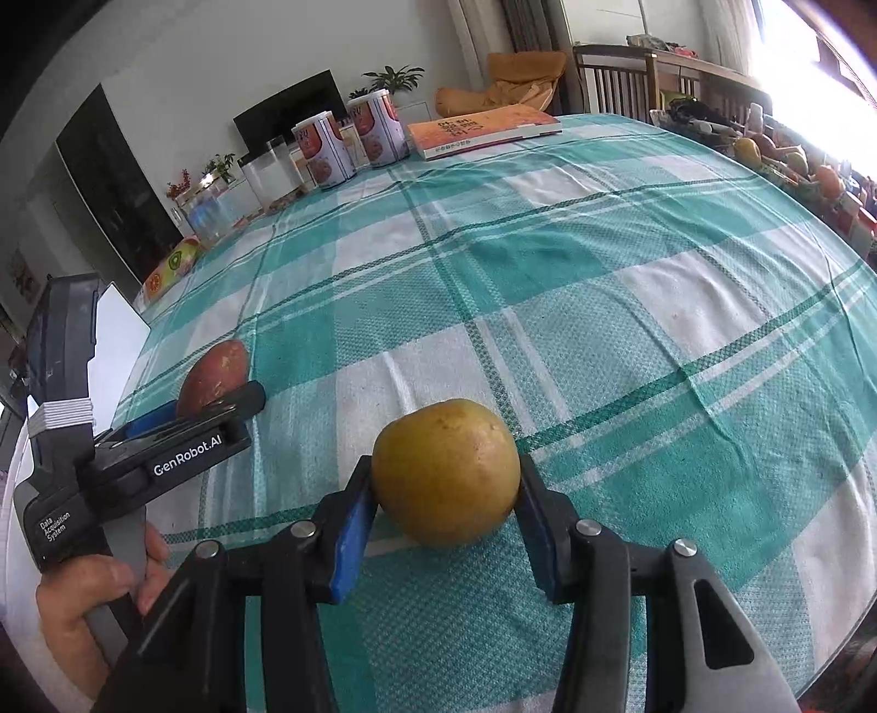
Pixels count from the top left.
(1) Could you tell me the width of the yellow fruit @ (x=445, y=466)?
[a] 1.8 inches
[b] 1.0 inches
[c] 3.2 inches
[d] 5.8 inches
Solution: [a]
(2) How much is the distance from the yellow fruit @ (x=445, y=466) to the book @ (x=445, y=137)?
[a] 18.1 inches
[b] 35.7 inches
[c] 9.2 inches
Solution: [a]
(3) Which has the larger distance to the camera, the book @ (x=445, y=137) or the yellow fruit @ (x=445, y=466)?
[a] the book
[b] the yellow fruit
Solution: [a]
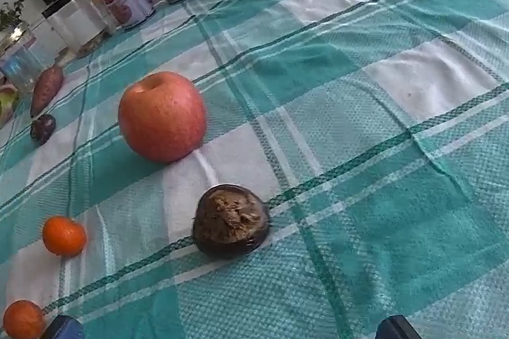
(4) Could you tell me the width of the dark fruit @ (x=230, y=222)?
[a] 1.6 inches
[b] 0.7 inches
Solution: [a]
(5) How much is the distance from the dark fruit @ (x=230, y=222) to the apple @ (x=162, y=111)?
[a] 13.4 inches
[b] 7.4 inches
[c] 4.1 inches
[d] 24.1 inches
Solution: [c]
(6) Which has the larger distance to the camera, the apple @ (x=162, y=111) or the dark fruit @ (x=230, y=222)?
[a] the apple
[b] the dark fruit
Solution: [a]
